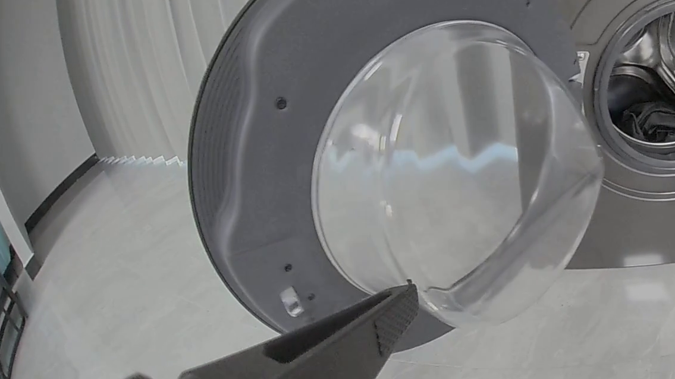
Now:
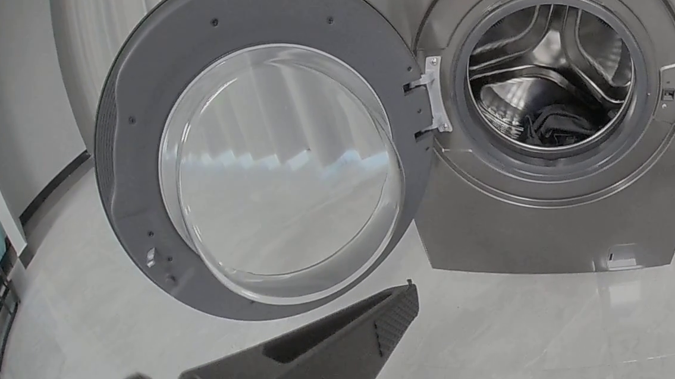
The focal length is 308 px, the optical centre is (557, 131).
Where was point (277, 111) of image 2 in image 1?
[488, 100]
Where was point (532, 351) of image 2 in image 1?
[646, 339]
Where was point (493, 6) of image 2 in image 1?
[650, 6]
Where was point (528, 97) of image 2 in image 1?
[612, 94]
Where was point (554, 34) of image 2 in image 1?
[647, 35]
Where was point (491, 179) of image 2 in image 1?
[615, 174]
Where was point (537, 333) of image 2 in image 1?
[647, 322]
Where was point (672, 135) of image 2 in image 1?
out of view
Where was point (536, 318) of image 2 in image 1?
[642, 308]
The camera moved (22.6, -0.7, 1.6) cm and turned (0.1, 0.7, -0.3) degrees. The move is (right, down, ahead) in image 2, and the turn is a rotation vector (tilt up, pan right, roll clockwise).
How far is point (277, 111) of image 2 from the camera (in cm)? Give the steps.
In image 1: (488, 100)
Lens distortion: too large to triangulate
Depth by eye ≈ 25.1 cm
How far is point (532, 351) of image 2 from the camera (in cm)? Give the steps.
In image 1: (646, 339)
Lens distortion: too large to triangulate
Depth by eye ≈ 53.8 cm
